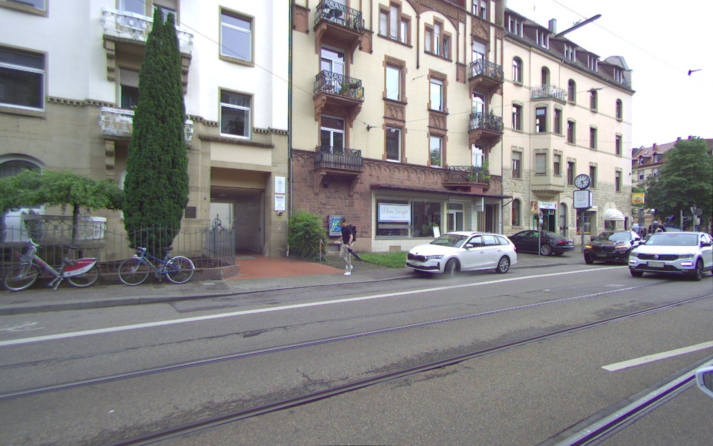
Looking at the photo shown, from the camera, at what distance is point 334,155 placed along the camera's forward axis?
59.7ft

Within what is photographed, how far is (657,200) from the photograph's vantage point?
171ft

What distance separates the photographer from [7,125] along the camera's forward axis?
1256cm

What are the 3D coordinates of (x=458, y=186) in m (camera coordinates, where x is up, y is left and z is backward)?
(2.47, -6.53, -23.96)

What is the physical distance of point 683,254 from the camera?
11741mm

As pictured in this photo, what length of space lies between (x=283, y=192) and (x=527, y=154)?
66.8ft

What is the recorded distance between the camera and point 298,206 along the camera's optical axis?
18.2 meters

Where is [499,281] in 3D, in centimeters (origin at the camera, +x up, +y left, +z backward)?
(-151, -399, -1039)

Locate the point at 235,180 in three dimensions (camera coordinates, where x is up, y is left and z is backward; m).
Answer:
(2.06, 5.82, -17.22)

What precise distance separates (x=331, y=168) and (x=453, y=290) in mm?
11119

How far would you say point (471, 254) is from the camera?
1259 centimetres

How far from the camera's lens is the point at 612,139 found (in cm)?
3647

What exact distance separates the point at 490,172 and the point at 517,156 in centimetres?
366

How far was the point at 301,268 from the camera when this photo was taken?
40.1 ft

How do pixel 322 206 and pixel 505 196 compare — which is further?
pixel 505 196

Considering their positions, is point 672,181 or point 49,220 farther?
point 672,181

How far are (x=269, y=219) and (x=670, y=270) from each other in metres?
16.1

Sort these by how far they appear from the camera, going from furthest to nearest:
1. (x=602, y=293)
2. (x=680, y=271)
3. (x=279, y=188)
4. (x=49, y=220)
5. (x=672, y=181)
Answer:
(x=672, y=181)
(x=279, y=188)
(x=680, y=271)
(x=49, y=220)
(x=602, y=293)

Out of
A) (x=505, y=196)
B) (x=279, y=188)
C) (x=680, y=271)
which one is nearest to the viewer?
(x=680, y=271)

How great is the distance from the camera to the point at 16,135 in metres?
12.7

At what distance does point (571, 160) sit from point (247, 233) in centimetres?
2807

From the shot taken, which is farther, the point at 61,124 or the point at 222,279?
the point at 61,124

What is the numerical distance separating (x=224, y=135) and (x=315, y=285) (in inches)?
372
